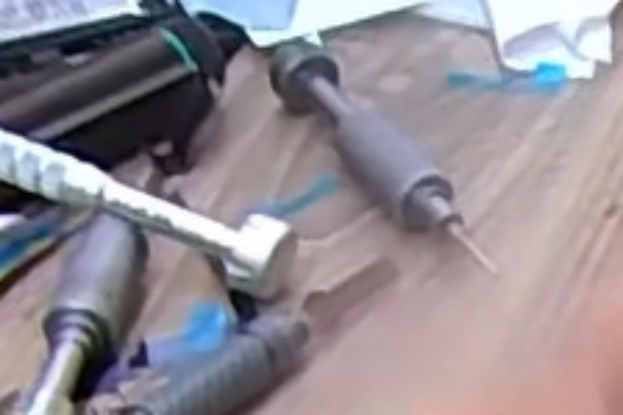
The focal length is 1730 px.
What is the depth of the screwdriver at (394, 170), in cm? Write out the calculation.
Opposite edges: (273, 47), (492, 272)
True size across the line of sight ≈ 8.0 cm
Size in pixels = √((492 - 273)² + (272 - 47)²) = 314 px
Depth = focal length × true size / size in pixels = 1730 × 8.0 / 314 = 44.1 cm
